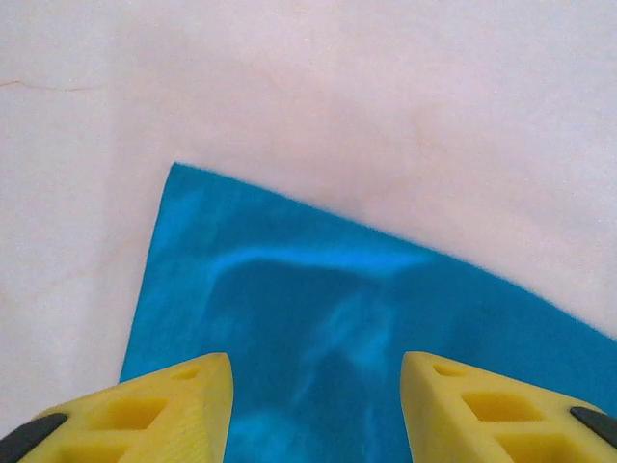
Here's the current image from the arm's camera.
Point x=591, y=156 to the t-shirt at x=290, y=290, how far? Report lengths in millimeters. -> about 107 millimeters
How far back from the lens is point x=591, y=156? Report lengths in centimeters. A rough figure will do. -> about 12 centimeters
